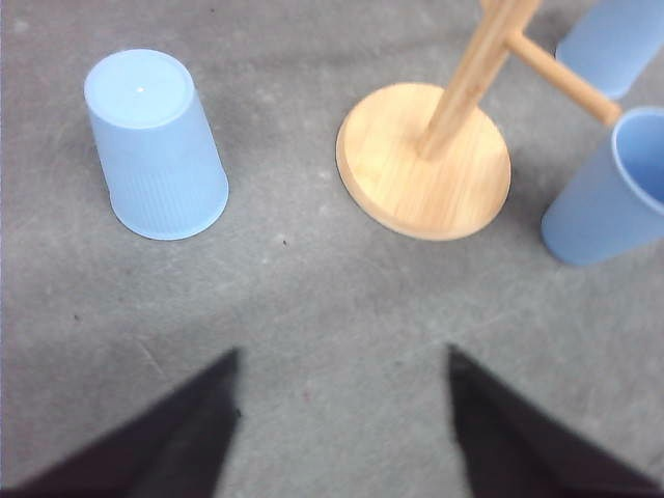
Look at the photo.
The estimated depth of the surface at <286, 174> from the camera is 0.385 m.
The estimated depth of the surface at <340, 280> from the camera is 0.353 m.
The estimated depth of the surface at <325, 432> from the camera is 0.307 m.
